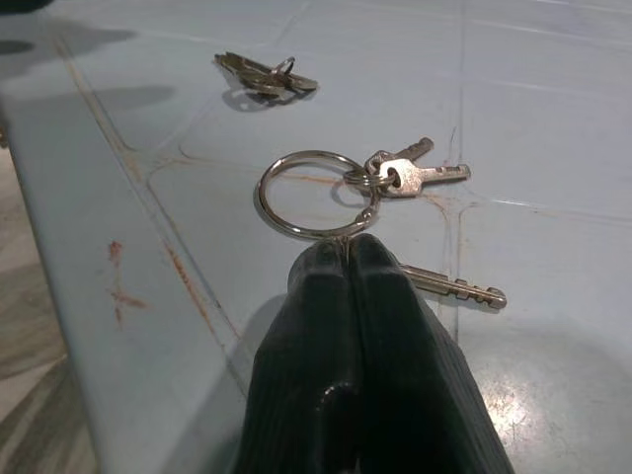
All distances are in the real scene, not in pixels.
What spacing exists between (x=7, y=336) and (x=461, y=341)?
1.05 meters

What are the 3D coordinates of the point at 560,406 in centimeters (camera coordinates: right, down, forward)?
(5.8, 4.3, 9.7)

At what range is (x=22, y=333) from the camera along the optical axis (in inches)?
34.01

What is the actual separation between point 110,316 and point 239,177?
0.06 metres

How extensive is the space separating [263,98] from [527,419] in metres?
0.16

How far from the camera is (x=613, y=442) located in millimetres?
92

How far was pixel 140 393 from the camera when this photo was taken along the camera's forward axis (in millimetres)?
89

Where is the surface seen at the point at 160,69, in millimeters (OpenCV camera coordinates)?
(-76, -77, 194)

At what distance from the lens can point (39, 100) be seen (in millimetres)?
166

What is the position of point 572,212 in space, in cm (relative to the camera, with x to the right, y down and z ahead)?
(9.3, -0.6, 14.7)

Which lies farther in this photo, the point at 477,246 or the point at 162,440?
the point at 477,246

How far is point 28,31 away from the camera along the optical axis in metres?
0.21

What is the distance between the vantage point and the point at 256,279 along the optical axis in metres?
0.11

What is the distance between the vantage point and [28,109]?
0.16 metres

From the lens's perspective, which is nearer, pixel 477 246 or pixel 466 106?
pixel 477 246

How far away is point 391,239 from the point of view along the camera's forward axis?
129mm

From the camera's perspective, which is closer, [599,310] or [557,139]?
[599,310]

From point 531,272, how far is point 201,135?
128 millimetres

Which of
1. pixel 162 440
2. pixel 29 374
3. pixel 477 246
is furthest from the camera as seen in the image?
pixel 29 374

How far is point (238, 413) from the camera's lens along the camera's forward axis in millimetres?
88

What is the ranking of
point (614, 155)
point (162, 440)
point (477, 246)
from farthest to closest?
1. point (614, 155)
2. point (477, 246)
3. point (162, 440)

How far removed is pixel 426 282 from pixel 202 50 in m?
0.17
